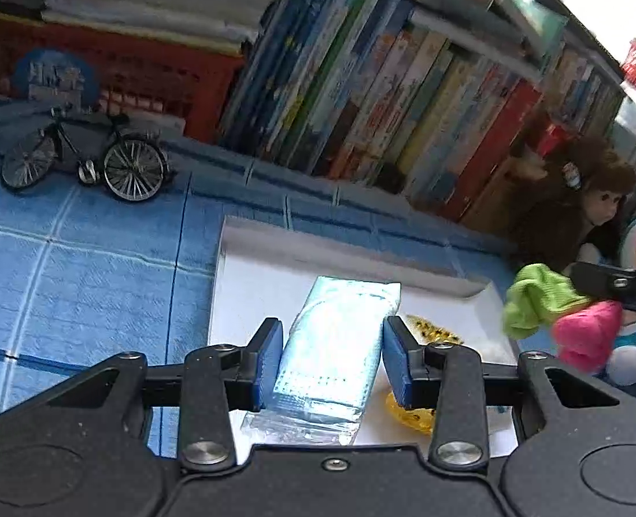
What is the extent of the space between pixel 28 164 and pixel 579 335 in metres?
0.455

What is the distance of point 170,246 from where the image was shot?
14.24 inches

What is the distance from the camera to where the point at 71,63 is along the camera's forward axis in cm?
35.2

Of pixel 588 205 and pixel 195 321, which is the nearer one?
pixel 195 321

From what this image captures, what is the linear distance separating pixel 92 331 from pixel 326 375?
0.718ft

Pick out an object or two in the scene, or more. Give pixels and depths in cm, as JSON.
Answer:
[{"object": "model bicycle", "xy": [87, 162], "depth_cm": 36.1}, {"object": "blue checked cloth", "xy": [48, 287], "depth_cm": 27.8}, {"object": "red crate", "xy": [118, 55], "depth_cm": 35.8}]

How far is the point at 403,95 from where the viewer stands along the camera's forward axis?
0.493 metres

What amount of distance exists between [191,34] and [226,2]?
0.044 meters

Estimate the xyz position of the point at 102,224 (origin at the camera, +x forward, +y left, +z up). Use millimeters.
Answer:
(344, 188, 27)

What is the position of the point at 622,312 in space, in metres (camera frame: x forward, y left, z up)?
(0.208, -0.179, -0.036)

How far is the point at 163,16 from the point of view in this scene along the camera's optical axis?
1.061 ft

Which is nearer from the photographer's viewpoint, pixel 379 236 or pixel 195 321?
pixel 195 321

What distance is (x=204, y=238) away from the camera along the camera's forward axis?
385 mm

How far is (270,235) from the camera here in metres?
0.385

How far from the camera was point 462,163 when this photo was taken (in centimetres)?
57.8

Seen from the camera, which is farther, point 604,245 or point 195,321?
point 604,245

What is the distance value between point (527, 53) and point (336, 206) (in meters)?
0.318

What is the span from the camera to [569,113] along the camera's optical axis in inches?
22.12
